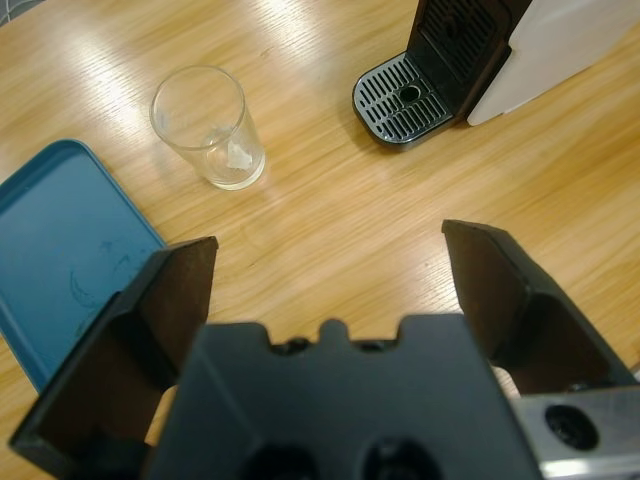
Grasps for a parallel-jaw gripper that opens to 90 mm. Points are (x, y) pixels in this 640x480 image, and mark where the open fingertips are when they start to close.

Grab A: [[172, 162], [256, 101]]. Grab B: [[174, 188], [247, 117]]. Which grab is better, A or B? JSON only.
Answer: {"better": "A", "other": "finger_hits_object"}

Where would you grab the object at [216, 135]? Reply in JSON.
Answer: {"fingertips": [[164, 152], [254, 96]]}

